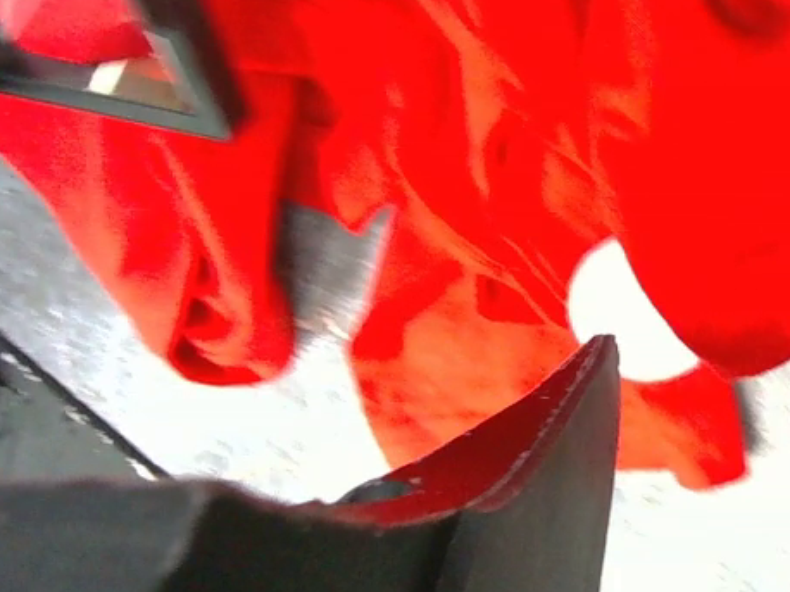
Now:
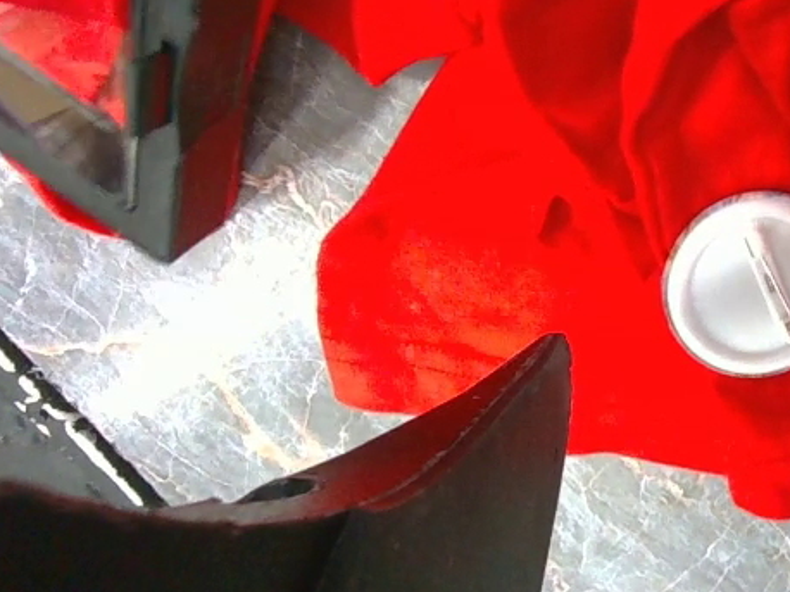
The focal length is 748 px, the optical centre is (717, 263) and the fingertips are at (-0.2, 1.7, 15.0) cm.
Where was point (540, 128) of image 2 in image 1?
[450, 232]
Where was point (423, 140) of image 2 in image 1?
[391, 262]
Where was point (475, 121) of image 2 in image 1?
[418, 239]
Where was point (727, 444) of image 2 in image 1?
[660, 438]
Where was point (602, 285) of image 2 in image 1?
[540, 337]
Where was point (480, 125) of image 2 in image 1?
[422, 241]
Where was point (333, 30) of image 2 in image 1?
[320, 199]
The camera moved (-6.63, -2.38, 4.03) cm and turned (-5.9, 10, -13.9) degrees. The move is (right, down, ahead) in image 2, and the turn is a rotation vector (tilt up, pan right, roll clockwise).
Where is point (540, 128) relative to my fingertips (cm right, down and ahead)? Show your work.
In image 1: (450, 232)
Lens distortion: small
Corrected for the turn = (450, 232) rotated by (5.9, -10, 13.9) degrees = (314, 62)
Shift in x = 314 − 540 = -226 px
Pixels from centre = 314 − 717 = -403 px
Depth = (focal length × move right − pixels from centre × move ahead) ÷ shift = (748 × (-6.63) − (-403) × 4.03) ÷ (-226) = (-4959.24 − (-1624.09)) ÷ (-226) = -3335.15 ÷ (-226) = 14.8 cm
Right of the camera = (x − centre x) × depth ÷ focal length = (540 − 717) × 14.8 ÷ 748 = -3.5 cm
Down from the camera = (y − centre y) × depth ÷ focal length = (128 − 263) × 14.8 ÷ 748 = -2.7 cm
From the fingertips = (right, down, depth) − fingertips = (-3.5, -2.7, 14.8) − (-0.2, 1.7, 15.0) = (-3.3, -4.4, -0.2) cm
Between the fingers? no
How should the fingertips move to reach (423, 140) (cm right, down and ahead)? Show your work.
In image 1: (391, 262)
Lens distortion: small
Corrected for the turn = (391, 262) rotated by (5.9, -10, 13.9) degrees = (238, 77)
Shift in x = 238 − 423 = -185 px
Pixels from centre = 238 − 717 = -479 px
Depth = (focal length × move right − pixels from centre × move ahead) ÷ shift = (748 × (-6.63) − (-479) × 4.03) ÷ (-185) = (-4959.24 − (-1930.37)) ÷ (-185) = -3028.87 ÷ (-185) = 16.4 cm
Right of the camera = (x − centre x) × depth ÷ focal length = (423 − 717) × 16.4 ÷ 748 = -6.4 cm
Down from the camera = (y − centre y) × depth ÷ focal length = (140 − 263) × 16.4 ÷ 748 = -2.7 cm
From the fingertips = (right, down, depth) − fingertips = (-6.4, -2.7, 16.4) − (-0.2, 1.7, 15.0) = (-6.2, -4.4, 1.4) cm
Between the fingers? no
